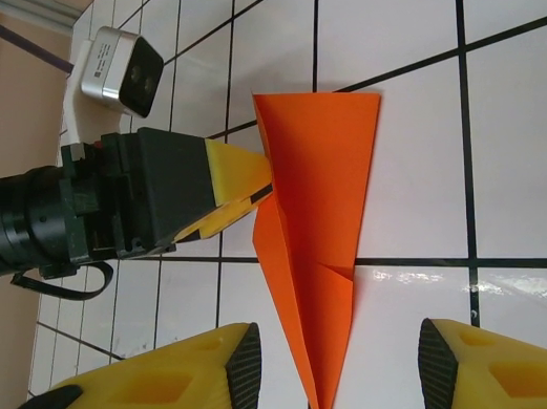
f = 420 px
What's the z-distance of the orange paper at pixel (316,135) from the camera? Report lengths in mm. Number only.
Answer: 250
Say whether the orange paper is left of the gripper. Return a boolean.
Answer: true
